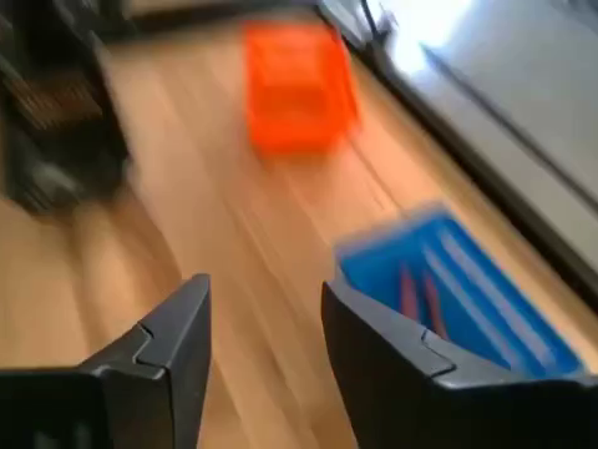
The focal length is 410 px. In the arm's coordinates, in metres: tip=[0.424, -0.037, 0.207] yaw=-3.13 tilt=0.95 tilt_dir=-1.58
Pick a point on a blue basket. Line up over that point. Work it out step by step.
Blue basket: at (496, 326)
Spot straight below the gripper: (244, 420)
Error right in the image ≈ 0.200 m
Error up in the image ≈ 0.066 m
Image right, in the arm's axes = (cos(yaw), sin(yaw)) = (cos(-3.13), sin(-3.13)) = (-1.000, -0.012)
Image up, in the arm's axes = (-sin(yaw), cos(yaw)) = (0.012, -1.000)
Move = error right * image right + error up * image up = 0.200 * (-1.000, -0.012) + 0.066 * (0.012, -1.000) = (-0.199, -0.068) m
Goal = tip + move = (0.424, -0.037) + (-0.199, -0.068) = (0.225, -0.105) m
Length of the move = sqrt((-0.199)^2 + (-0.068)^2) = 0.210 m
Already lined up (within 0.02 m)? 0.210 >= 0.02, so no
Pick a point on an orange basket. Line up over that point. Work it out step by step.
Orange basket: at (294, 104)
Spot straight below the gripper: (244, 420)
Error right in the image ≈ 0.061 m
Error up in the image ≈ 0.338 m
Image right, in the arm's axes = (cos(yaw), sin(yaw)) = (cos(-3.13), sin(-3.13)) = (-1.000, -0.012)
Image up, in the arm's axes = (-sin(yaw), cos(yaw)) = (0.012, -1.000)
Move = error right * image right + error up * image up = 0.061 * (-1.000, -0.012) + 0.338 * (0.012, -1.000) = (-0.057, -0.339) m
Goal = tip + move = (0.424, -0.037) + (-0.057, -0.339) = (0.367, -0.376) m
Length of the move = sqrt((-0.057)^2 + (-0.339)^2) = 0.344 m
Already lined up (within 0.02 m)? 0.344 >= 0.02, so no
